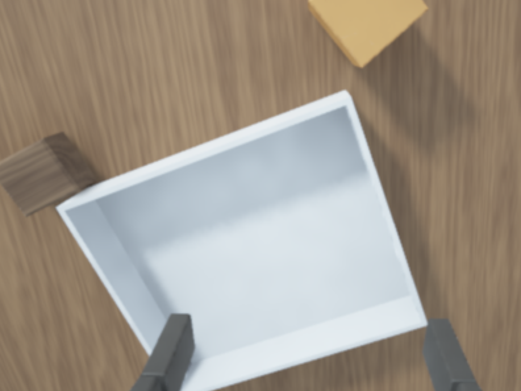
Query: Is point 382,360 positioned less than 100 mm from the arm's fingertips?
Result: No.
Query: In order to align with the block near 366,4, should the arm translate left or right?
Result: Right.
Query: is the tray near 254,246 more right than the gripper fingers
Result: No.
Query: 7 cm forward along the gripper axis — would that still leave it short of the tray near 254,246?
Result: Yes.
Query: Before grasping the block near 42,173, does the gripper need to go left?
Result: Yes.
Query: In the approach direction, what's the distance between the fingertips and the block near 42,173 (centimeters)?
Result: 7.2 cm.
